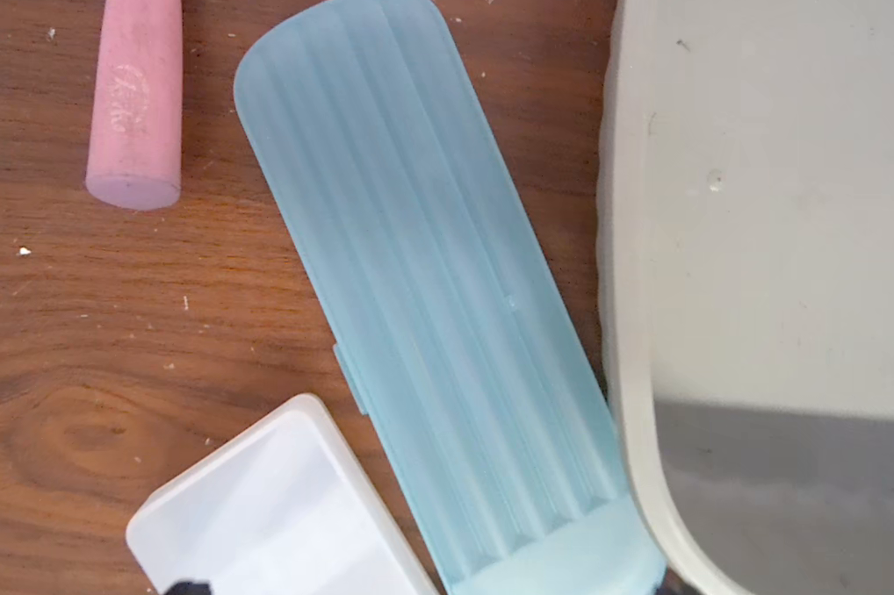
Operator: From the wrist cam's point of view, where is the pink handle relative to the gripper's aim, horizontally and vertically? No need to be exact. Reply in plain English.
Robot: Just 9 cm to the left and 6 cm up.
Operator: If the end effector travels 8 cm straight along where it's pointed, does it stop short of the teal case at (427, 283)?
Robot: Yes.
Operator: Would the gripper still be short of the pink handle after advancing 20 cm in the direction it points?
Robot: No.
Operator: How much further along its pointing direction must the tool tip go to reach the level of the frosted case at (311, 564)? No need to be exact. Reply in plain English.
Robot: 7 cm in the pointing direction.
Operator: Identify whether the frosted case at (311, 564) is left or right of the gripper in the image. Reply in plain English.
Robot: My answer: left.
